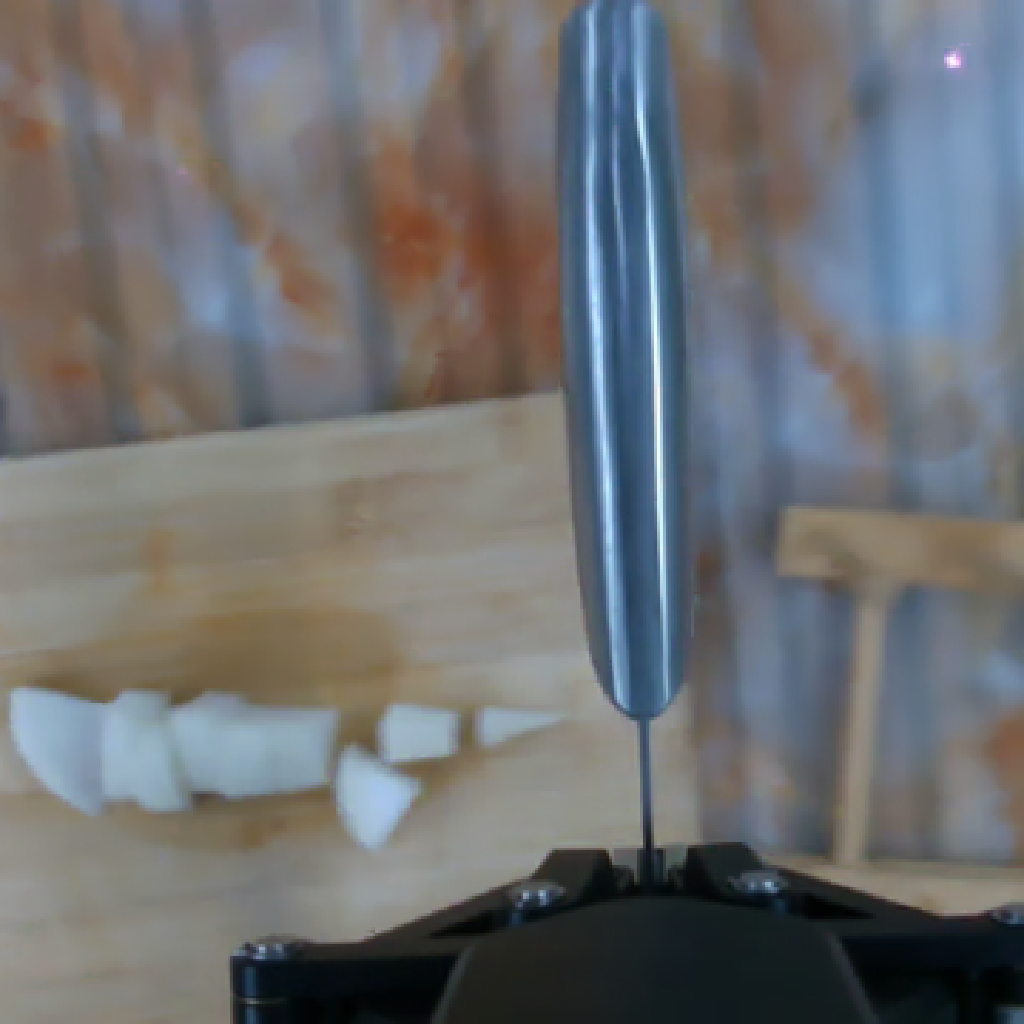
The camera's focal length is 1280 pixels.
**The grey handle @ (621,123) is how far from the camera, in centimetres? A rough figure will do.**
I'd estimate 16 cm.

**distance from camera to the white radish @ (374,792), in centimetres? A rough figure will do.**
It's roughly 38 cm from the lens.

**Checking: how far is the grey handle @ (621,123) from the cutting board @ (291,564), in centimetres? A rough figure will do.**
~26 cm

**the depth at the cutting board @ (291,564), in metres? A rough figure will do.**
Looks like 0.39 m.

